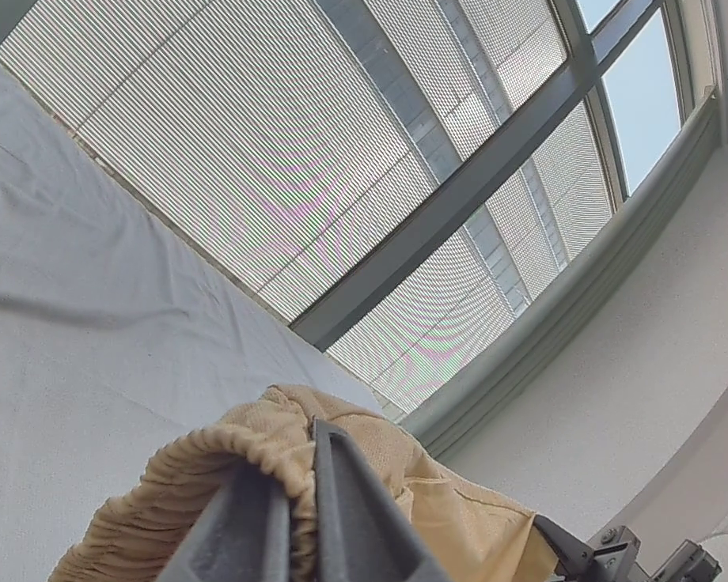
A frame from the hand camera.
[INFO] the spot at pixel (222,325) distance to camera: 86.1cm
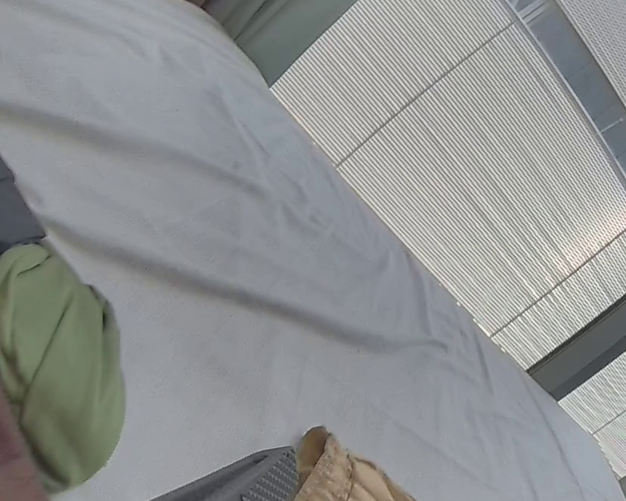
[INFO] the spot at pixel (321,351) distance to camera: 43.0cm
